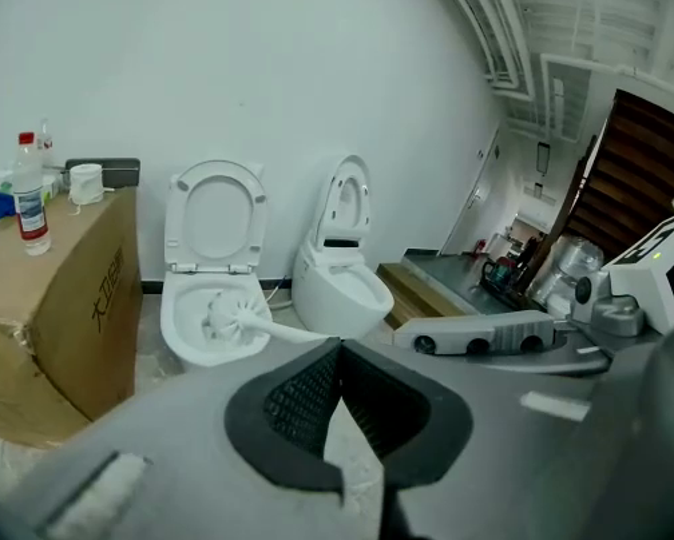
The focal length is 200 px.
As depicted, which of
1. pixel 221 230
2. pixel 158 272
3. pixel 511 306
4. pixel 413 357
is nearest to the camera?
pixel 413 357

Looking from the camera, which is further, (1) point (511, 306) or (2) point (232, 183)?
(1) point (511, 306)

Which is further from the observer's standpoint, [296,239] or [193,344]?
[296,239]

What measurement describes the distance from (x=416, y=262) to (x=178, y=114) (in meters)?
2.29

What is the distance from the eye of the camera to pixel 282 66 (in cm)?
61.7

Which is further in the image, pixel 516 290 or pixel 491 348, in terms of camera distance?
pixel 516 290

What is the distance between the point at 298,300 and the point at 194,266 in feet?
2.16

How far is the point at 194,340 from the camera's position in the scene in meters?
0.64

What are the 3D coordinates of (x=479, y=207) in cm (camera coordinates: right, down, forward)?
(236.5, -97.2, 282.2)

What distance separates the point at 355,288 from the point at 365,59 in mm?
1338

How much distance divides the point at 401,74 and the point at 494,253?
197.83 inches

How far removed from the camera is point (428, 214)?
6.529 feet

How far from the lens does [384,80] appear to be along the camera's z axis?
2.913 ft

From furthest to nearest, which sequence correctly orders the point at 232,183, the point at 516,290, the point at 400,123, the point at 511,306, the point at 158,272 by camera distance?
the point at 516,290
the point at 511,306
the point at 400,123
the point at 158,272
the point at 232,183

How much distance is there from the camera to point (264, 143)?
2.641 ft

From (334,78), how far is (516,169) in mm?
4688

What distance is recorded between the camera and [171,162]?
0.63 meters

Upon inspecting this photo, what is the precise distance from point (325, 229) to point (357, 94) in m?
0.80

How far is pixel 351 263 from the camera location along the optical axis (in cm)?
123.5

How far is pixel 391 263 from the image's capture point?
2062mm

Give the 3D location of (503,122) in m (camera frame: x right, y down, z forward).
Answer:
(2.376, -2.002, 1.886)

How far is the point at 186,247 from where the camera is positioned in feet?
1.98

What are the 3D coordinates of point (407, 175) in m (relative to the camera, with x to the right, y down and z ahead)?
(0.574, -0.755, 1.470)
